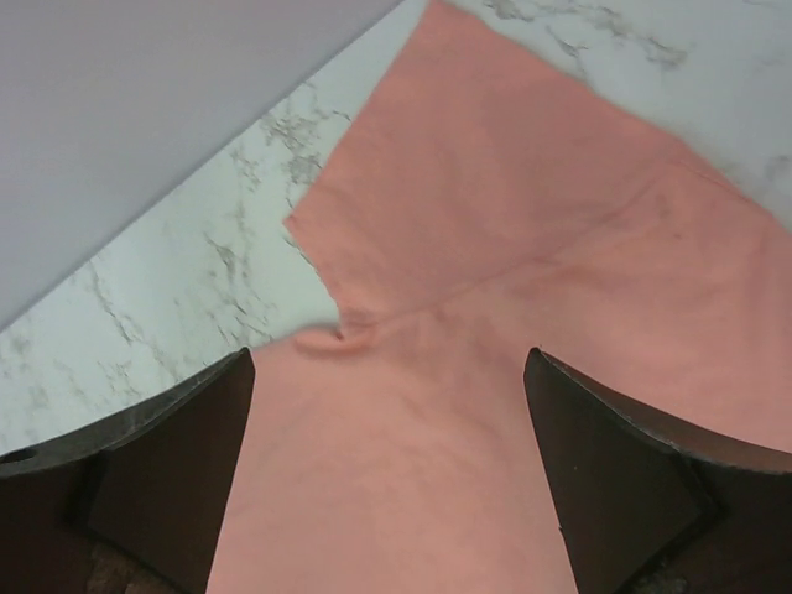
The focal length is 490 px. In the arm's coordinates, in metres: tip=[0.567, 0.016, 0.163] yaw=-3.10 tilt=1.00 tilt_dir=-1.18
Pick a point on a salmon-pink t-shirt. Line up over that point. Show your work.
Salmon-pink t-shirt: at (493, 215)
Going straight down, the gripper lands at: (509, 344)
Gap right in the picture ≈ -0.007 m
Gap up in the picture ≈ 0.074 m
Picture right, in the arm's axes = (cos(yaw), sin(yaw)) = (cos(-3.10), sin(-3.10)) = (-0.999, -0.042)
Picture up, in the arm's axes = (-sin(yaw), cos(yaw)) = (0.042, -0.999)
Move = gap right · picture right + gap up · picture up = -0.007 · (-0.999, -0.042) + 0.074 · (0.042, -0.999) = (0.010, -0.074) m
New position = tip + move = (0.567, 0.016) + (0.010, -0.074) = (0.577, -0.058) m
Distance to move = √(0.010² + (-0.074)²) = 0.075 m
Lined up to begin with (within 0.02 m)? 0.075 ≥ 0.02, so no
